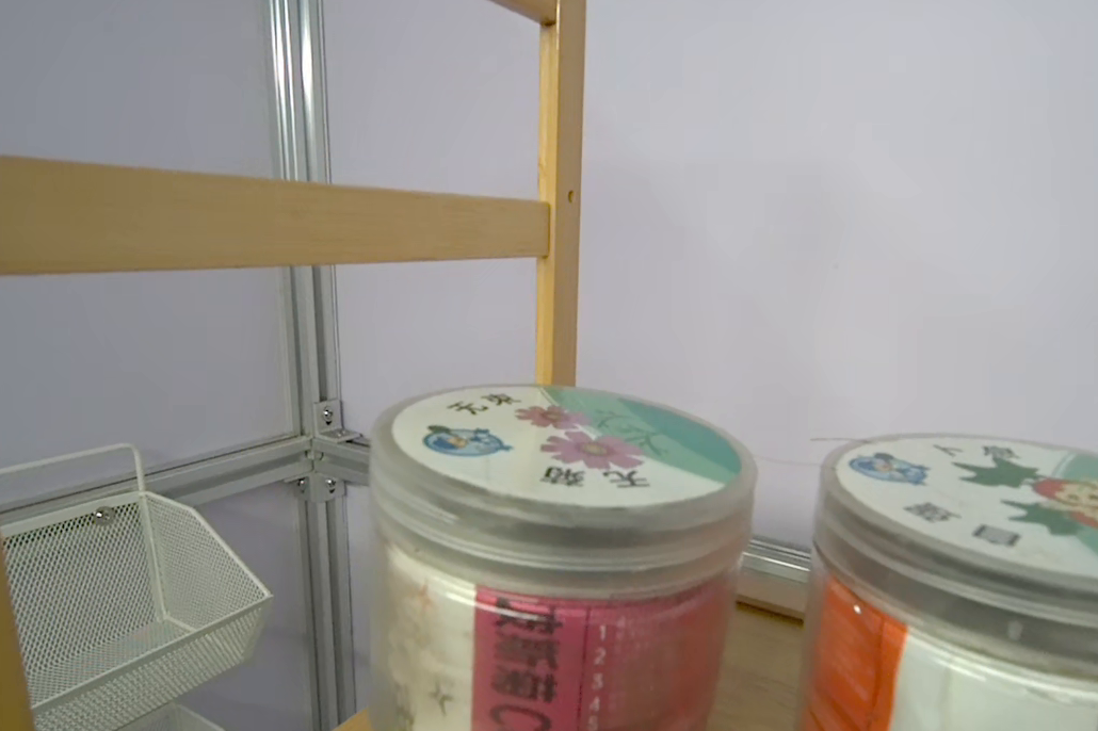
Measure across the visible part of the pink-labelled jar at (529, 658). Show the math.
Real span ≈ 7.0 cm
Edge pixels: (372, 658), (723, 658)
Apparent span = 723 − 372 = 351 px
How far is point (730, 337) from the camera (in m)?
0.466
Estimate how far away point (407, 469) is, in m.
0.129
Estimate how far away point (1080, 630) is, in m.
0.108
